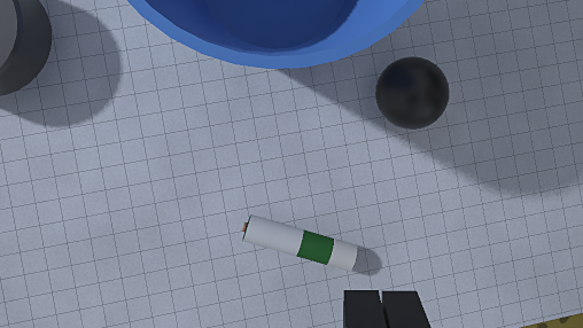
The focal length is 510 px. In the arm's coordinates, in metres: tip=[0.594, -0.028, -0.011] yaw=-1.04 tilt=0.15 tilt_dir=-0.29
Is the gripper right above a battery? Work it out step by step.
Battery: at (300, 243)
Where the gripper would land: (336, 234)
Gap right in the image ≈ -0.014 m
Gap up in the image ≈ -0.001 m
Image right, in the arm's axes = (cos(yaw), sin(yaw)) = (cos(-1.04), sin(-1.04)) = (0.506, -0.862)
Image up, in the arm's axes = (-sin(yaw), cos(yaw)) = (0.862, 0.506)
Move = gap right * image right + gap up * image up = -0.014 * (0.506, -0.862) + (-0.001) * (0.862, 0.506) = (-0.008, 0.012) m
Goal = tip + move = (0.594, -0.028) + (-0.008, 0.012) = (0.586, -0.016) m
Length of the move = sqrt((-0.008)^2 + 0.012^2) = 0.014 m
Lined up (within 0.02 m)? 0.014 < 0.02, so yes
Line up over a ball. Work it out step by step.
Ball: at (412, 93)
Where the gripper would land: (336, 234)
Gap right in the image ≈ 0.023 m
Gap up in the image ≈ 0.056 m
Image right, in the arm's axes = (cos(yaw), sin(yaw)) = (cos(-1.04), sin(-1.04)) = (0.506, -0.862)
Image up, in the arm's axes = (-sin(yaw), cos(yaw)) = (0.862, 0.506)
Move = gap right * image right + gap up * image up = 0.023 * (0.506, -0.862) + 0.056 * (0.862, 0.506) = (0.060, 0.009) m
Goal = tip + move = (0.594, -0.028) + (0.060, 0.009) = (0.654, -0.019) m
Length of the move = sqrt(0.060^2 + 0.009^2) = 0.061 m
Already lined up (within 0.02 m)? 0.061 >= 0.02, so no
